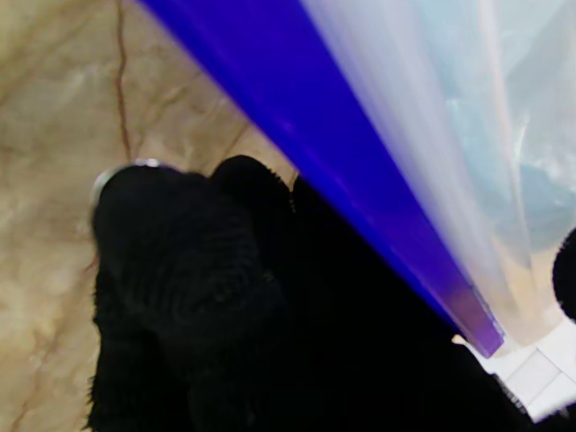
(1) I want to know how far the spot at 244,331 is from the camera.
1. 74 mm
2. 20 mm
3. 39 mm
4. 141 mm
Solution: 1
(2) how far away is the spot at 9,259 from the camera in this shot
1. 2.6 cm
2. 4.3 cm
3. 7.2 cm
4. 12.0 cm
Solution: 4
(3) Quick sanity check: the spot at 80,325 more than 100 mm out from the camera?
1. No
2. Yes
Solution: 2
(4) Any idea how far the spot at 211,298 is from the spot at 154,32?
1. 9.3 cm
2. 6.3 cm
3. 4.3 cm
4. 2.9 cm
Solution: 2
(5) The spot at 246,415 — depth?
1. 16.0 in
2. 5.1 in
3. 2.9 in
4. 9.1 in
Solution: 3
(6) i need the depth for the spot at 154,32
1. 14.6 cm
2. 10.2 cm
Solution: 2
